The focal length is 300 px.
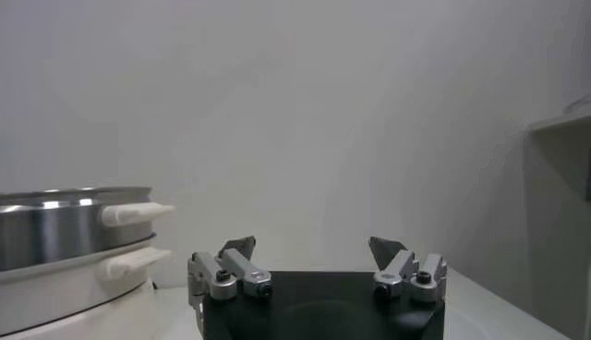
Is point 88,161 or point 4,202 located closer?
point 4,202

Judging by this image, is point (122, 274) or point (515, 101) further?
point (515, 101)

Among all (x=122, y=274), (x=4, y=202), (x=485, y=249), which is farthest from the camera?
(x=485, y=249)

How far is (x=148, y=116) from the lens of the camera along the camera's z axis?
714 mm

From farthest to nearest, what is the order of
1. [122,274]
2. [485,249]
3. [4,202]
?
[485,249]
[122,274]
[4,202]

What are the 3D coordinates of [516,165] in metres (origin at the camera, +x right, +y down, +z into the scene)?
(0.498, -0.013, 0.685)

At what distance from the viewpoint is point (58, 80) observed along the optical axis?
728mm

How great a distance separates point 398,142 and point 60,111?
811 millimetres

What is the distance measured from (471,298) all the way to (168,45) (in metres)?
0.805

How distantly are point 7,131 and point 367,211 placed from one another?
888 millimetres

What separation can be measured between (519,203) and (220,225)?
26.94 inches

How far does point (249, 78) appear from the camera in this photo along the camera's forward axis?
2.321ft

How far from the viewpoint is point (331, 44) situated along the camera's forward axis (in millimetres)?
706

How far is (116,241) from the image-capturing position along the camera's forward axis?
355mm

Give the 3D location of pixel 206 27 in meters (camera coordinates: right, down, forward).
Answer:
(-0.221, -0.343, 0.717)

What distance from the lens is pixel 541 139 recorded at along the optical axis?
68.8 centimetres

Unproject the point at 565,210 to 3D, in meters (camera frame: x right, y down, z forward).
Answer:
(0.603, 0.088, 0.678)

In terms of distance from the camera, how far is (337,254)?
68.4 cm

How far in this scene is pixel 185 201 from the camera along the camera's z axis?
701mm

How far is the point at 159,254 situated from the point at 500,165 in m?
0.716

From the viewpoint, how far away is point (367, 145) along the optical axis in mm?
694

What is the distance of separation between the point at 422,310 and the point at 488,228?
665 millimetres

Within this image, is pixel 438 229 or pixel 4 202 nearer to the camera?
pixel 4 202
